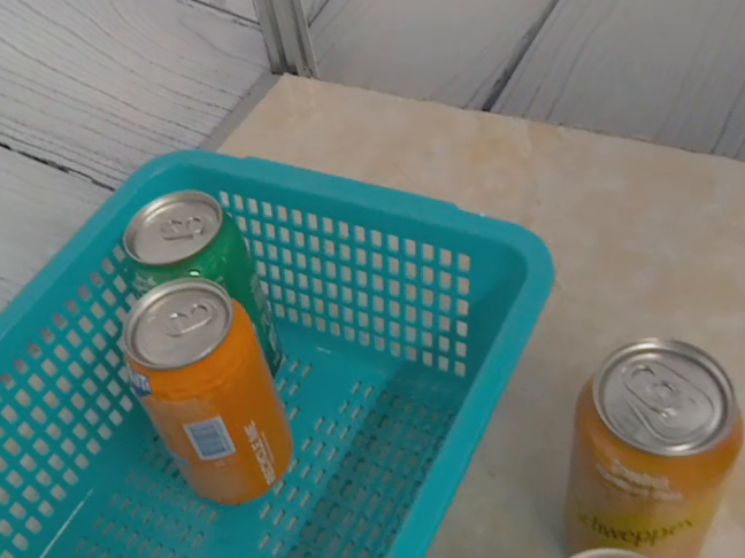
Judging by the image, how wide do you think the orange can at x=196, y=358 is?
a. 4 cm
b. 8 cm
c. 6 cm
c.
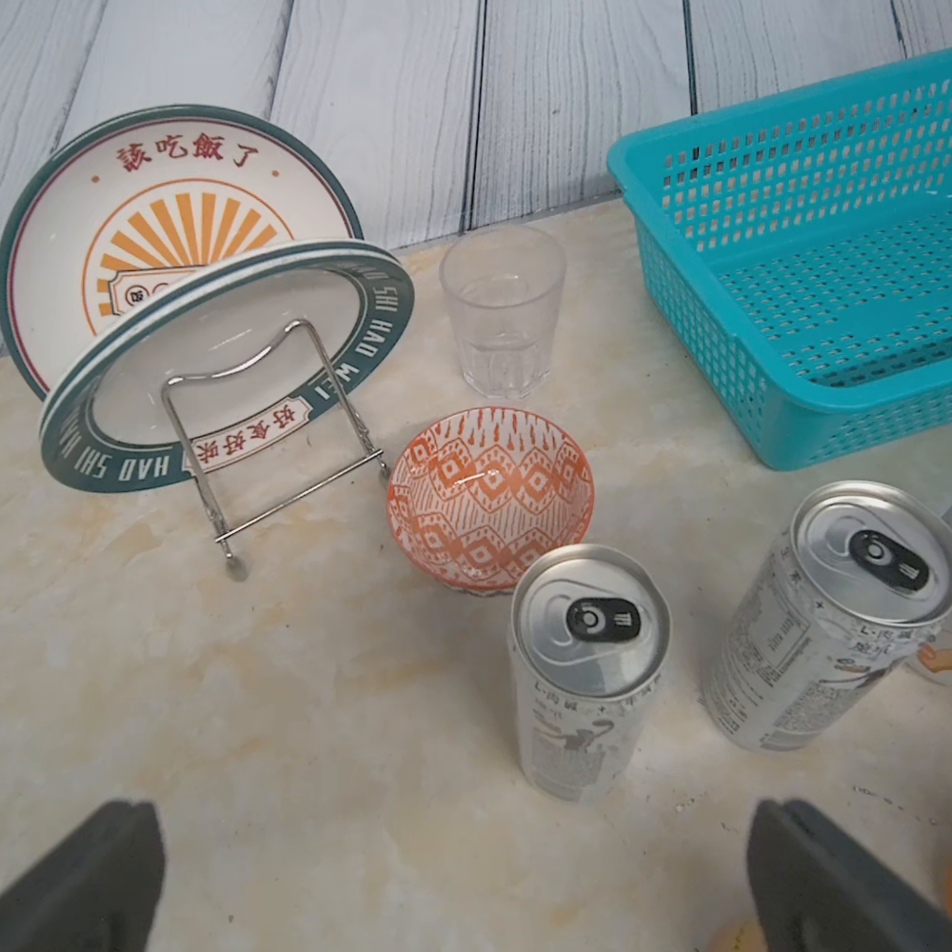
Judging by the image, how wide do you think the white can at x=586, y=625 is?
a. 13 cm
b. 8 cm
c. 5 cm
d. 21 cm
c.
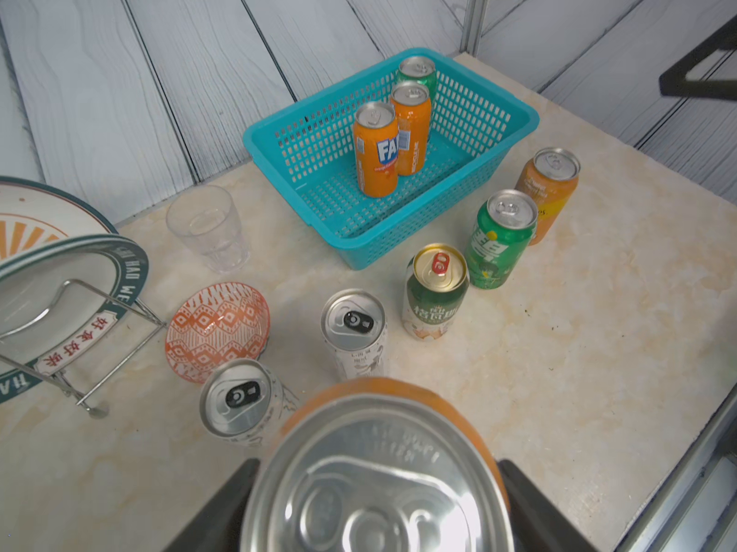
Judging by the image, how wide do you think the end orange can at x=374, y=116 is?
a. 11 cm
b. 6 cm
b.
